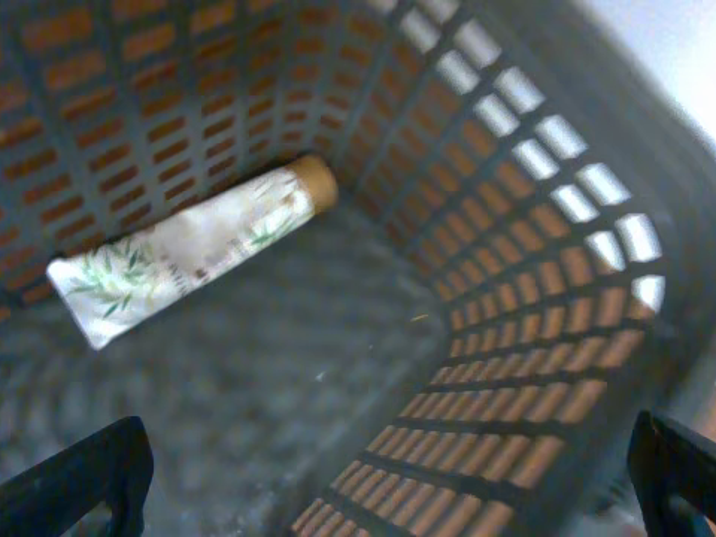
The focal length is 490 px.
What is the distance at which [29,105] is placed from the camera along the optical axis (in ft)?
0.732

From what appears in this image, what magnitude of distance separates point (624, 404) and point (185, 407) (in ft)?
0.958

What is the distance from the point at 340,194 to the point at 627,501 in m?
0.335

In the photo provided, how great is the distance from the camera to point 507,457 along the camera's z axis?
0.703 ft

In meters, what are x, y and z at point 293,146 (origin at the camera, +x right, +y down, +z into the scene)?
(-0.053, -0.101, 0.406)

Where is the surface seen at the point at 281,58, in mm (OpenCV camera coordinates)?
(-49, -135, 315)

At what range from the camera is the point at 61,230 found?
0.305 metres

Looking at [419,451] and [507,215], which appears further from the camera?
[507,215]

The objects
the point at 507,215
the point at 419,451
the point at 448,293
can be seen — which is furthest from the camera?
the point at 448,293

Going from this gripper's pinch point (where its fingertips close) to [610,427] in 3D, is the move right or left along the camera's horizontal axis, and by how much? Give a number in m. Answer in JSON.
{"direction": "right", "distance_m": 0.090}

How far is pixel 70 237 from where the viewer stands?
1.035 feet

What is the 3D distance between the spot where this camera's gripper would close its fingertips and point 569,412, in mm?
146

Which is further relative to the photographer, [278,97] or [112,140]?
[278,97]

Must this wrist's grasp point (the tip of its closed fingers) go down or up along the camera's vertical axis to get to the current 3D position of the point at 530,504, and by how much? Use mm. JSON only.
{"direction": "down", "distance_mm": 54}

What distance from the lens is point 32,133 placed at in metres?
0.236

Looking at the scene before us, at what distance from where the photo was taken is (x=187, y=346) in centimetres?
37.2

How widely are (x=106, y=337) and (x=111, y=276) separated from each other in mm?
53

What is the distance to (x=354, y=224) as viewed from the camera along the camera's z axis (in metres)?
0.439

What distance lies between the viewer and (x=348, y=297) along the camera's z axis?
0.418 meters

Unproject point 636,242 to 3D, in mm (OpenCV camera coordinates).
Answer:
(150, -14, 249)

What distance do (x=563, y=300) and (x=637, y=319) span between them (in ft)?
0.217

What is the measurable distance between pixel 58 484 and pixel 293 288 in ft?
1.099

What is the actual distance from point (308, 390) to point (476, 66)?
26.2cm

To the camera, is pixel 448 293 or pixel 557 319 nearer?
pixel 557 319

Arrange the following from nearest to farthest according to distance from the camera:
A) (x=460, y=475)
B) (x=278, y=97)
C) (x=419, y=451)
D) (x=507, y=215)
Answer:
(x=460, y=475) → (x=419, y=451) → (x=507, y=215) → (x=278, y=97)

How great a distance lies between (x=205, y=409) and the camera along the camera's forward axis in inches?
14.21

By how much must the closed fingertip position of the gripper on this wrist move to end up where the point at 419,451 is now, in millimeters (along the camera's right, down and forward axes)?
(32, 77, 197)
